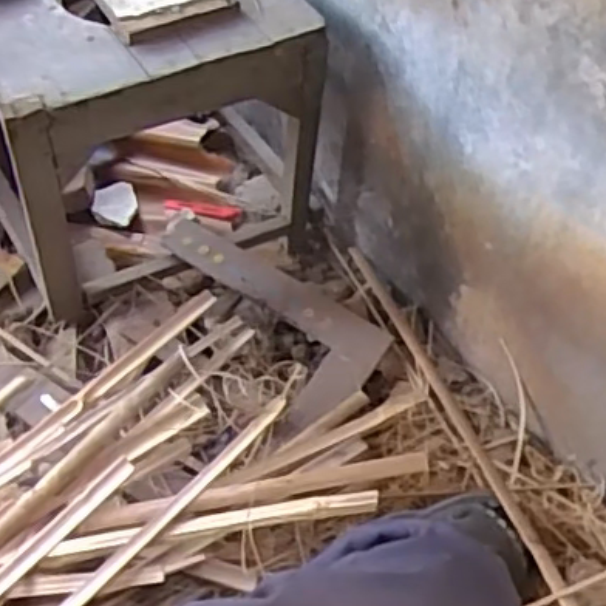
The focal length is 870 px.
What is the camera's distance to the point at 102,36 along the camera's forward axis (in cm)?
104.3

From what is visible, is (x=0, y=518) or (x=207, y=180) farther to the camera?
(x=207, y=180)

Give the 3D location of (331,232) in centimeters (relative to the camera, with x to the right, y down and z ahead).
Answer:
(4.6, -11.4, 140.6)

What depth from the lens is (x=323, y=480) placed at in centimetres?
105.7

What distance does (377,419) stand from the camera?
3.833 feet

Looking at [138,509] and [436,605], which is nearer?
[436,605]

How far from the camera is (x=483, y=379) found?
1245mm

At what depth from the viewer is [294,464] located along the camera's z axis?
1096 mm

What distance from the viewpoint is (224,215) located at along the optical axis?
143.7 cm

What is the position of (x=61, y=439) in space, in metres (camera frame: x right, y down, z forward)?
(-0.312, 0.176, 1.114)

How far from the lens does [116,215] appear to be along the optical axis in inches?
56.20

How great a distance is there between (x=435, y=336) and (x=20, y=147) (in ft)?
2.120

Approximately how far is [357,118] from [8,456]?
656 mm

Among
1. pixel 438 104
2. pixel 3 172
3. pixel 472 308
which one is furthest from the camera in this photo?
pixel 3 172

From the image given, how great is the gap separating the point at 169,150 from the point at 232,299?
1.091 feet

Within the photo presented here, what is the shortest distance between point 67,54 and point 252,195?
19.09 inches

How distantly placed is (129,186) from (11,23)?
16.60 inches

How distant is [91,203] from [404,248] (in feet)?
1.744

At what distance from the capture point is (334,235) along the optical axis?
140.6 centimetres

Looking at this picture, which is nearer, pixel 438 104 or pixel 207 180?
pixel 438 104

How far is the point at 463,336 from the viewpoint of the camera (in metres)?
1.255

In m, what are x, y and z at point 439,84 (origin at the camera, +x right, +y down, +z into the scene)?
(0.163, -0.261, 1.031)

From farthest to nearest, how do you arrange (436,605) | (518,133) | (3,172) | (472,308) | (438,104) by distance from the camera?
(3,172) > (472,308) > (438,104) > (518,133) > (436,605)
